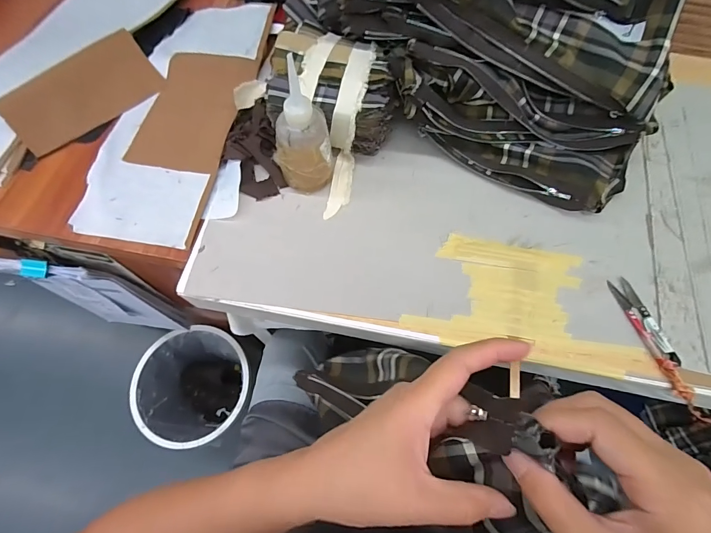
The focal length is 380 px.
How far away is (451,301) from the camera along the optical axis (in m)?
0.42

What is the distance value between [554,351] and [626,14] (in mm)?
374

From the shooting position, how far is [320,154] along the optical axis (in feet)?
1.44

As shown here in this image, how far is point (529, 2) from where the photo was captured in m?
0.41

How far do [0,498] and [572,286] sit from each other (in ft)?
5.78

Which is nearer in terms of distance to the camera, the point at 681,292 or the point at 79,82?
the point at 681,292

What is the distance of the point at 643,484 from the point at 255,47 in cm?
65.7

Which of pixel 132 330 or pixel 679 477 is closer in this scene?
pixel 679 477

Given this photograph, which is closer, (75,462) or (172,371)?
(172,371)

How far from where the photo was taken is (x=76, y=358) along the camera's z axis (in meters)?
1.28

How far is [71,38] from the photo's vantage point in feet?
2.01

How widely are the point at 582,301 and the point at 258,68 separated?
0.54 meters

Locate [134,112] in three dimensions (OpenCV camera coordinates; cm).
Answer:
(-31.7, -22.2, 53.9)

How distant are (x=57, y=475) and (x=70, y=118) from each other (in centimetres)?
131.6

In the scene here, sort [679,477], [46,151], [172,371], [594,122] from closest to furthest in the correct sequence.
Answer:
[679,477] < [594,122] < [46,151] < [172,371]

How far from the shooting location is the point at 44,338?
1.23m

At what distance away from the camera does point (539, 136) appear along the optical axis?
481mm

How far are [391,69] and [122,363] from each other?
4.451 feet

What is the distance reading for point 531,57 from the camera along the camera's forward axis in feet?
1.41

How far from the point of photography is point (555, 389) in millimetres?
961

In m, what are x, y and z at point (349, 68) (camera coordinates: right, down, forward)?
(-0.008, -0.236, 0.447)

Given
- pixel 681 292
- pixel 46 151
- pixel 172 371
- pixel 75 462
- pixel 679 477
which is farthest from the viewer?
pixel 75 462

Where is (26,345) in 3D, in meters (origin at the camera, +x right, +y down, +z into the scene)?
(-1.054, 0.253, 1.200)
